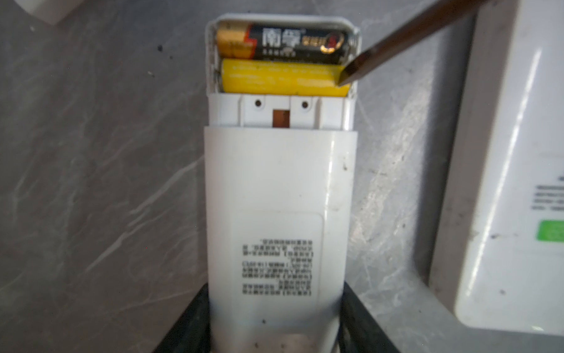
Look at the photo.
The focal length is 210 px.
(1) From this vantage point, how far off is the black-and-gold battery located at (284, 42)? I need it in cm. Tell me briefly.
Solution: Approximately 6.7 cm.
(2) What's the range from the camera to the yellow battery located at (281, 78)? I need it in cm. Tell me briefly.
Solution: 6.9 cm from the camera.
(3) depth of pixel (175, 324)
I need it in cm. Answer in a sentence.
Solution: That's 6.9 cm.
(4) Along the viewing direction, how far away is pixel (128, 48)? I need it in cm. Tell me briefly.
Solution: Estimated at 8.2 cm.
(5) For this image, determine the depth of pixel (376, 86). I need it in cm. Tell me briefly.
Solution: Depth: 8.0 cm.
